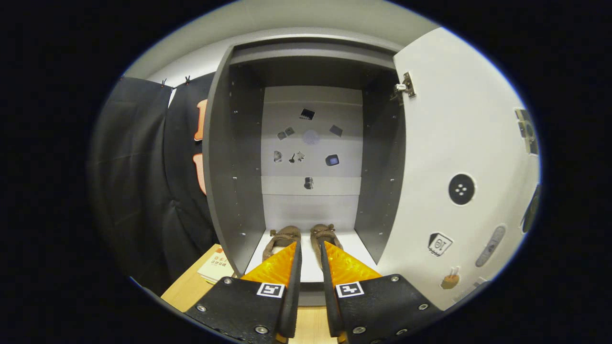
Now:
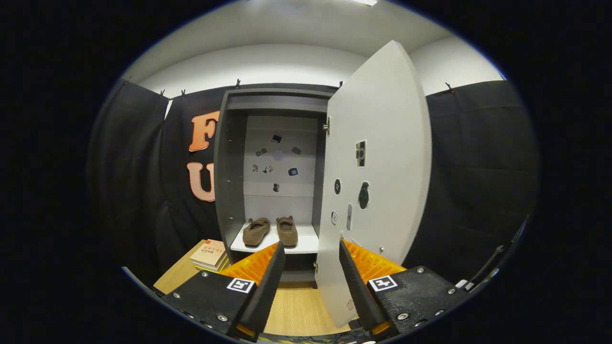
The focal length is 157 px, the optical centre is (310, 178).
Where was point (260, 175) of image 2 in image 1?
[286, 166]
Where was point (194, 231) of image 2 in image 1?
[206, 232]
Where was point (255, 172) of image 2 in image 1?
[277, 162]
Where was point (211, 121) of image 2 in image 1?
hidden
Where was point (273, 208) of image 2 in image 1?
[305, 211]
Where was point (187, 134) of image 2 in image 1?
[192, 122]
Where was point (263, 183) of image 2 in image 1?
[290, 177]
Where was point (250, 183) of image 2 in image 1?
[271, 178]
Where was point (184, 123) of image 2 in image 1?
[189, 111]
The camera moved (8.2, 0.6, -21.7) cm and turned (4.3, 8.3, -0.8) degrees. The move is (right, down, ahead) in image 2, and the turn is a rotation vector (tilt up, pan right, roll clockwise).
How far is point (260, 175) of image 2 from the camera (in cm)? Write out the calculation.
Match in image 1: (286, 166)
Lens distortion: small
Without the rotation = (286, 166) rotated by (-4.3, -8.3, 0.8) degrees = (262, 177)
Parallax in x = 262 − 260 = 2 px, too small to triangulate
Depth by eye ≈ 72.3 cm
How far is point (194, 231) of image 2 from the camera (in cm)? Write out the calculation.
Match in image 1: (206, 232)
Lens distortion: too large to triangulate
Depth by eye ≈ 92.4 cm
